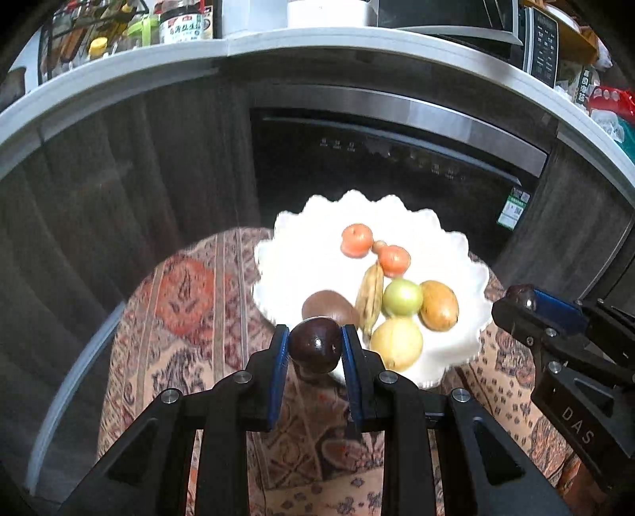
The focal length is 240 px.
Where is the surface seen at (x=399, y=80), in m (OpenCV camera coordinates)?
(0.139, -0.309, 0.291)

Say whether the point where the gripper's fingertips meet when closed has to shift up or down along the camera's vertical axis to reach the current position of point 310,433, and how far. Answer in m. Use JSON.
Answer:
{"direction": "down", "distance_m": 0.124}

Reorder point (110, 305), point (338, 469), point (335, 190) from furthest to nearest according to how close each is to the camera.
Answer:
1. point (335, 190)
2. point (110, 305)
3. point (338, 469)

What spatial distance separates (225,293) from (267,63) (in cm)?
43.3

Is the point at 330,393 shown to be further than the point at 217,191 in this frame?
No

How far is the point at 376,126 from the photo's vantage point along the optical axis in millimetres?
371

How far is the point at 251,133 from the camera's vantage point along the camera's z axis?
0.471 metres

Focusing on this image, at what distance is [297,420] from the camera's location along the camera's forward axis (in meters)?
0.207

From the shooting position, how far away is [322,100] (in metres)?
0.367

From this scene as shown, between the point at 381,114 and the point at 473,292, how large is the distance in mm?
320

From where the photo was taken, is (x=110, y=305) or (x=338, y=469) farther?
(x=110, y=305)

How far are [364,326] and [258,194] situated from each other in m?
0.459

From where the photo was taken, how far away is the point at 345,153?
1.410ft

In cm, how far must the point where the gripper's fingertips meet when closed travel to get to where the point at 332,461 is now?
15.5

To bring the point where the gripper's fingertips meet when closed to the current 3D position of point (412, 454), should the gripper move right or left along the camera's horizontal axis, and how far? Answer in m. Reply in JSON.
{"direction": "right", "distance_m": 0.024}

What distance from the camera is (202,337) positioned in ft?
0.865

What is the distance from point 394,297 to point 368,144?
0.294 meters

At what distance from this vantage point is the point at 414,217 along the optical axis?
1.129 ft

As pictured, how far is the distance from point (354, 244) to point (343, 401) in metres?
0.202

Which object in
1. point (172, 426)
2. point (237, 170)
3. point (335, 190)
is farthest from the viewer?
point (237, 170)

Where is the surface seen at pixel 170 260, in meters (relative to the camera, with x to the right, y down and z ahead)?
(-0.236, -0.016, 0.351)

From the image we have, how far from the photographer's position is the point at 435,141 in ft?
1.131

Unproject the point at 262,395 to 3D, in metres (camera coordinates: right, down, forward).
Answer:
(-0.017, 0.040, 0.070)

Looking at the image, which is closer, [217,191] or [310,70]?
[310,70]

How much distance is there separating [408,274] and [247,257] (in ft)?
0.782

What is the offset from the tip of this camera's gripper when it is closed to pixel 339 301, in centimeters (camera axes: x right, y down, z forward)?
(2.5, -0.3, 11.2)

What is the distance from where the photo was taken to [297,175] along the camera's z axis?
0.507 metres
